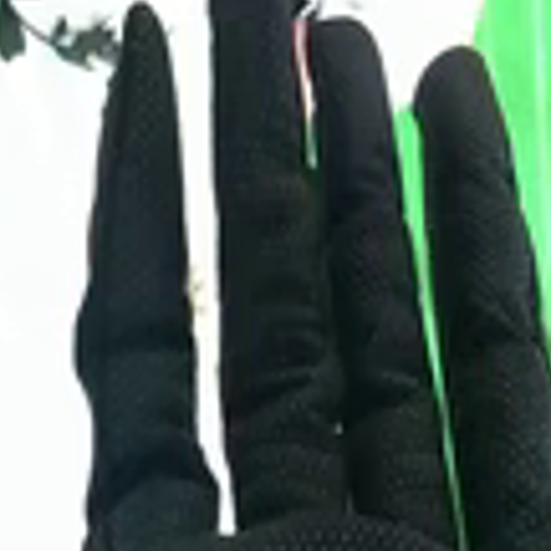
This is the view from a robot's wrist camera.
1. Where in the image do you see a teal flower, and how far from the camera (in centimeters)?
I can't spot any teal flower.
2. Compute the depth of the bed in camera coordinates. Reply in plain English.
I can't spot any bed.
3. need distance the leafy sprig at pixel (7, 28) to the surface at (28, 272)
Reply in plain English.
That's roughly 5.1 centimetres.
